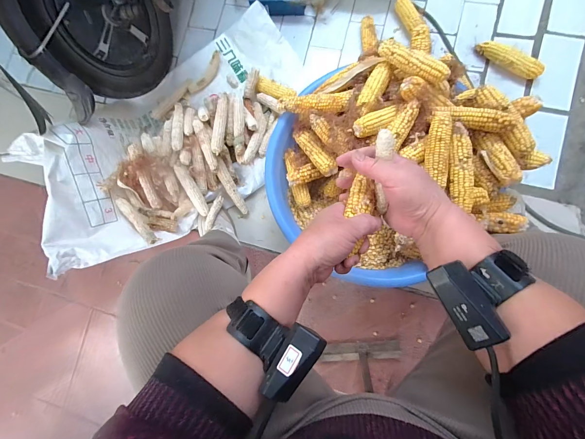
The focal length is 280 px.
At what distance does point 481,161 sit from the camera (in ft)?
1.642

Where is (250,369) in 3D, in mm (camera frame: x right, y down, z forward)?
(-39, 141, 258)

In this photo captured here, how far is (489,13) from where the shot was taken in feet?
2.448

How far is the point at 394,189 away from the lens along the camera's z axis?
29.5 centimetres

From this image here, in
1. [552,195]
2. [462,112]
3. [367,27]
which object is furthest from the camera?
[367,27]

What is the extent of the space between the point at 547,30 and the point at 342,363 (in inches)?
40.20

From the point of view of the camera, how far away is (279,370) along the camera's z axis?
0.253m

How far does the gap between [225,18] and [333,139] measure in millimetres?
635

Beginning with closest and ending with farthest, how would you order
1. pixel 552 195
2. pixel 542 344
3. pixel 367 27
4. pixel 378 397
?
pixel 542 344
pixel 378 397
pixel 552 195
pixel 367 27

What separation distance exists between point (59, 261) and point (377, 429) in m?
0.700

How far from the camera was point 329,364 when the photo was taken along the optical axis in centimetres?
71.5

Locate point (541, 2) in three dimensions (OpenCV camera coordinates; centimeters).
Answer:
(65.6, -57.2, 72.5)

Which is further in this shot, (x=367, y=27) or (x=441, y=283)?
(x=367, y=27)

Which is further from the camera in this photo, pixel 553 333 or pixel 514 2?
pixel 514 2

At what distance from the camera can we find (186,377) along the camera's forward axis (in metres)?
0.245

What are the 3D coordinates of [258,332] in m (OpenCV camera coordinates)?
(-0.033, 0.109, 0.265)

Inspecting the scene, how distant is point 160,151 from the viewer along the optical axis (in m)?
0.692

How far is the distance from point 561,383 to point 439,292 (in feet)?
0.324

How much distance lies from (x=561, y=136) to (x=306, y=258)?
823mm

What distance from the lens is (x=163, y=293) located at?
35.4 cm

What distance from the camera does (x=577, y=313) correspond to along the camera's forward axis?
0.727 feet

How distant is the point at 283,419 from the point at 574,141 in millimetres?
896

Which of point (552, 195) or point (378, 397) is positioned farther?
point (552, 195)
